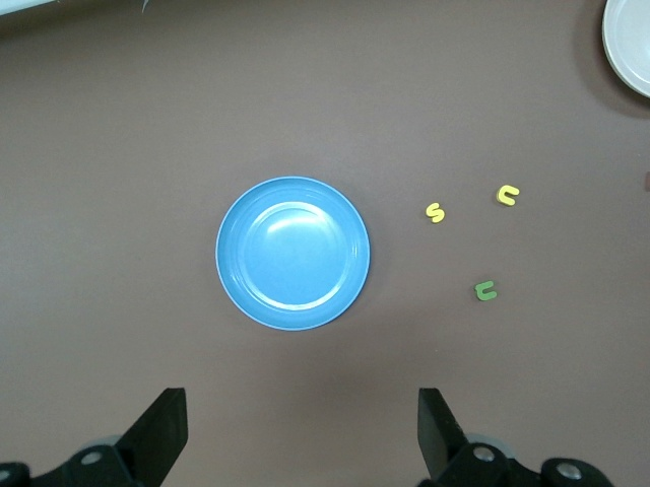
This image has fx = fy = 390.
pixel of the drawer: no drawer in this image
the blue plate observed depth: 0.522m
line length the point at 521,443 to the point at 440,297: 0.226m
